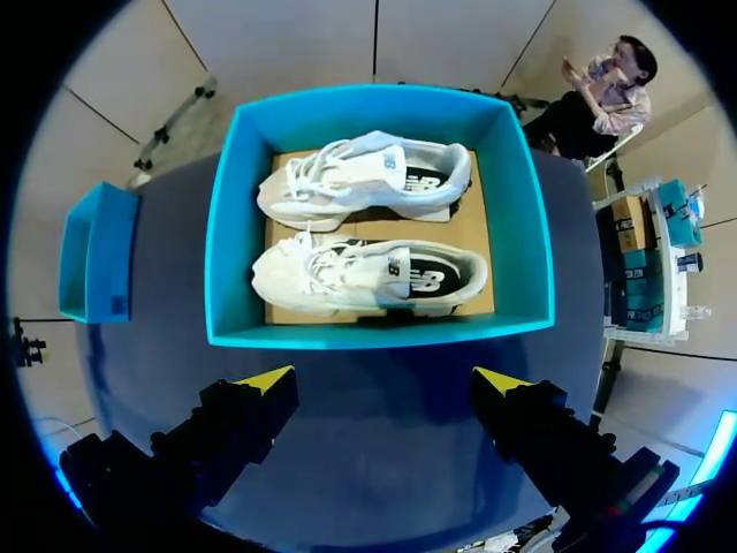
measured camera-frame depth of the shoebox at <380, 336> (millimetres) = 224
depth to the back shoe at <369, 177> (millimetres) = 252
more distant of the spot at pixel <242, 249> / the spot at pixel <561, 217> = spot at pixel <561, 217>
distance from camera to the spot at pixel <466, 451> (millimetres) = 340
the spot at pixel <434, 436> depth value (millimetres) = 340
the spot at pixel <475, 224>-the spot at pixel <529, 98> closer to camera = spot at pixel <475, 224>
